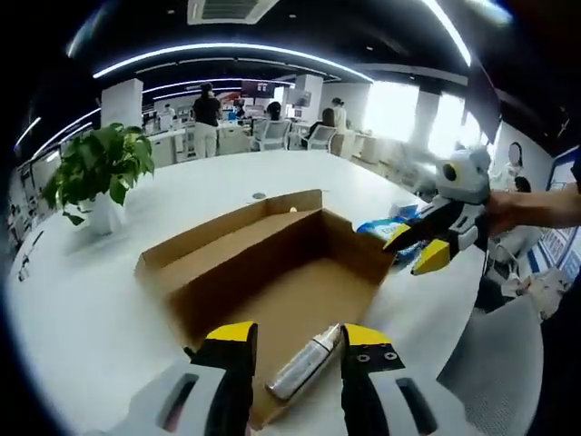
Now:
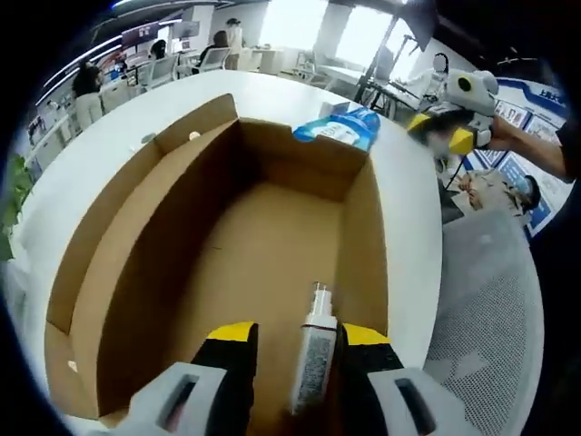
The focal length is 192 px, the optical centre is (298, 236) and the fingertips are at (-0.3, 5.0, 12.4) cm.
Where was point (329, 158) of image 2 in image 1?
[376, 250]
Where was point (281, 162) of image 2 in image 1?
[344, 246]
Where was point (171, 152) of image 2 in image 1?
[274, 214]
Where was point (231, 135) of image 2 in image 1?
[314, 218]
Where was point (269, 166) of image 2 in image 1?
[335, 247]
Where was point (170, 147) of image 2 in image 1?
[274, 211]
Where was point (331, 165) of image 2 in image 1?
[376, 256]
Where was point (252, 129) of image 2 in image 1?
[329, 218]
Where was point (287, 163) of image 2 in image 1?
[347, 247]
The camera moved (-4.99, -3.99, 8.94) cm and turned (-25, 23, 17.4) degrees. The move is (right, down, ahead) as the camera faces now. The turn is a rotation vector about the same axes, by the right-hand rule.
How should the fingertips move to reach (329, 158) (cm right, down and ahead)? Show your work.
In image 1: (376, 250)
Lens distortion: too large to triangulate
Estimated depth ≈ 20.3 cm
Right of the camera ≈ 3.5 cm
Down from the camera ≈ -8.8 cm
From the fingertips = (right, down, depth) − fingertips = (3.5, -8.8, 20.3) − (-0.3, 5.0, 12.4) = (3.8, -13.8, 7.9) cm
Is that point where the fingertips would close? no
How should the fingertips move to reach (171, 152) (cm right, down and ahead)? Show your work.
In image 1: (274, 214)
Lens distortion: too large to triangulate
Estimated depth ≈ 20.6 cm
Right of the camera ≈ -17.9 cm
Down from the camera ≈ -11.8 cm
From the fingertips = (right, down, depth) − fingertips = (-17.9, -11.8, 20.6) − (-0.3, 5.0, 12.4) = (-17.6, -16.8, 8.2) cm
Is that point where the fingertips would close? no
